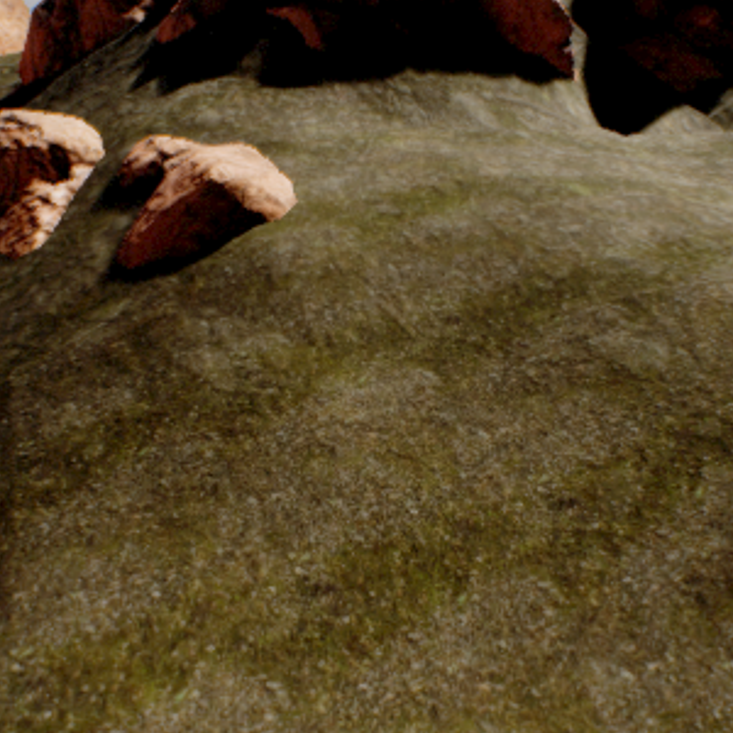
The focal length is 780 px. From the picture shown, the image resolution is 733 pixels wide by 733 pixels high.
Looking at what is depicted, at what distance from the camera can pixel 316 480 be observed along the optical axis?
948cm

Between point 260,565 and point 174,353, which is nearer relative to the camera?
point 260,565

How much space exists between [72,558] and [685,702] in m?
6.71

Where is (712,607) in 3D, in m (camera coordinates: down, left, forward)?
(2.48, -3.56, 7.84)

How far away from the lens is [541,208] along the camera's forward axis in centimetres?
1355

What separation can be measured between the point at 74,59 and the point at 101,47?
1.49m

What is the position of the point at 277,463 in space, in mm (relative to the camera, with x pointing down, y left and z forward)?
(1205, 1093, 9710)

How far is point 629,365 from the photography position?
10.5 m

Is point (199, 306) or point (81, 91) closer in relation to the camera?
point (199, 306)

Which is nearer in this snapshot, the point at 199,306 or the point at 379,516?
the point at 379,516

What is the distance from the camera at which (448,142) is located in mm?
16516

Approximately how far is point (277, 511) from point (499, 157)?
9.70 meters

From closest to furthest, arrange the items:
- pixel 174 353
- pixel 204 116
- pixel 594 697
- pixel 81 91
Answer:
pixel 594 697 < pixel 174 353 < pixel 204 116 < pixel 81 91

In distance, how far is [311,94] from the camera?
18228mm

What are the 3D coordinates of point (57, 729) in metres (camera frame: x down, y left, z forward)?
(3.44, 2.92, 7.40)

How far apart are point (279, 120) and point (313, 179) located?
339 cm

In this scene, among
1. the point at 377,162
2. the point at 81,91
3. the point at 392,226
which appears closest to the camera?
the point at 392,226

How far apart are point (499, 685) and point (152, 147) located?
1289cm

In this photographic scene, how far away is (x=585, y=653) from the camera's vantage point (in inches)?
302

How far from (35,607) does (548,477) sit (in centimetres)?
602

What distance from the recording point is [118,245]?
14.2 m

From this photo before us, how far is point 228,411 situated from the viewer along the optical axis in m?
10.4

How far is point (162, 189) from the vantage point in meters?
14.5
